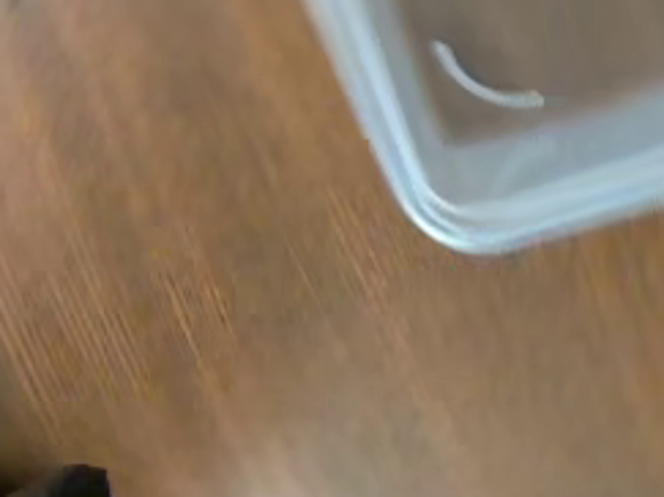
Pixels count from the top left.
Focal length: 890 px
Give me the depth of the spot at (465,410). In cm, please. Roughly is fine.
31 centimetres

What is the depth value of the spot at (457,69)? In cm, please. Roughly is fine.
29 centimetres

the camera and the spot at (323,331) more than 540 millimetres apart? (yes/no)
No

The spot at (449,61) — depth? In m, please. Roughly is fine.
0.29 metres

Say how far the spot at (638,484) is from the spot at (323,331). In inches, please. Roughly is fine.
5 inches

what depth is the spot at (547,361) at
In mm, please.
306 millimetres

